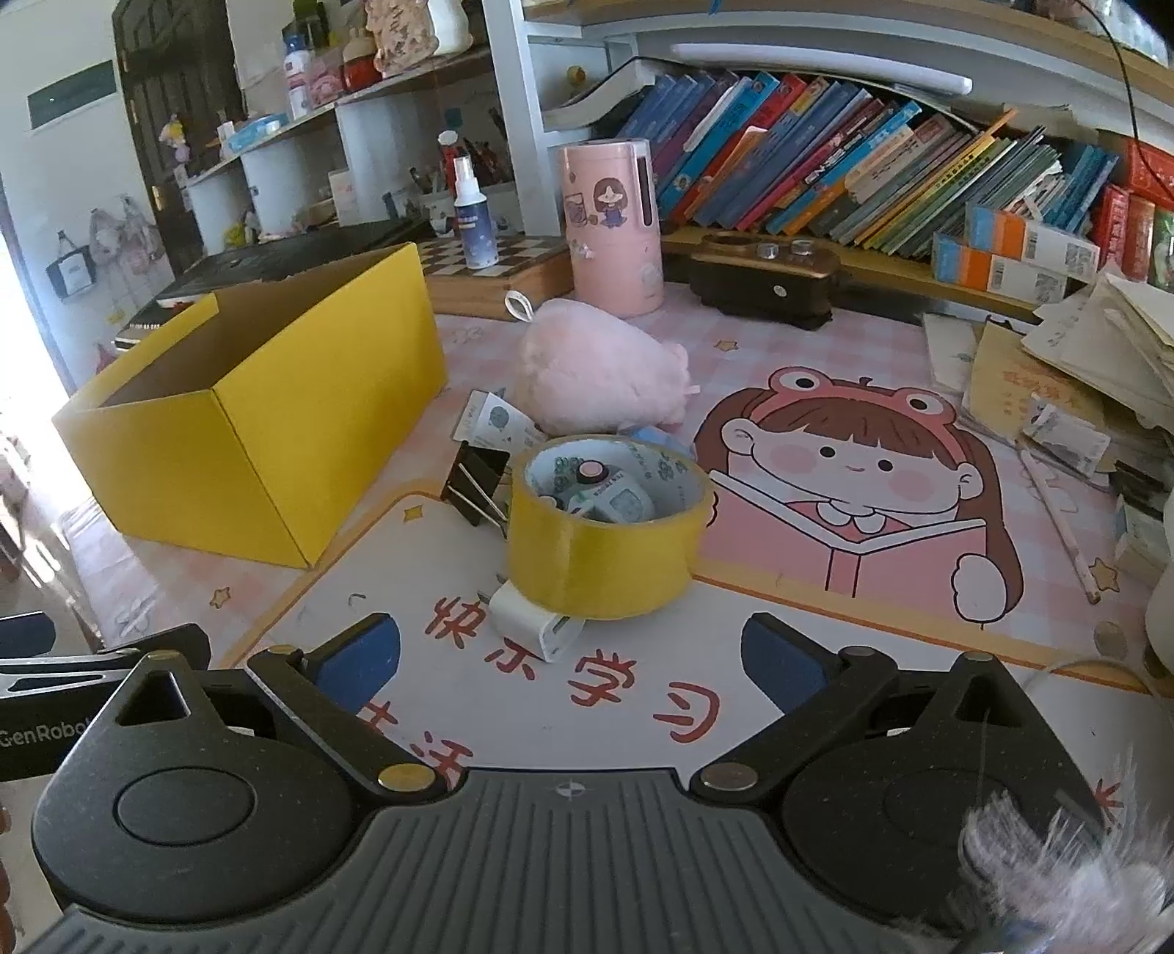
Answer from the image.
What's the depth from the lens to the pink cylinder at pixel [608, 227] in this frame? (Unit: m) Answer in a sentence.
The camera is separated from the pink cylinder at pixel [608, 227] by 0.429m.

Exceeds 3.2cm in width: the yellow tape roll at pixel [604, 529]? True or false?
True

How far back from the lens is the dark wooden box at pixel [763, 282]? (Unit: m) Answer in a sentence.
The dark wooden box at pixel [763, 282] sits 0.426m from the camera.

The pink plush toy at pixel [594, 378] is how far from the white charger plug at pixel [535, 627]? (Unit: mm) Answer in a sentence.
The real-world distance between the white charger plug at pixel [535, 627] and the pink plush toy at pixel [594, 378] is approximately 139mm.

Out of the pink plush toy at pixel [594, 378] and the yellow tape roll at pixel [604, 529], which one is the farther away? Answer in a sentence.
Of the pink plush toy at pixel [594, 378] and the yellow tape roll at pixel [604, 529], the one sitting further away is the pink plush toy.

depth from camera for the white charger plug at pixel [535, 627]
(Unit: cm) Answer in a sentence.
In this image, the depth of the white charger plug at pixel [535, 627] is roughly 20.8cm.

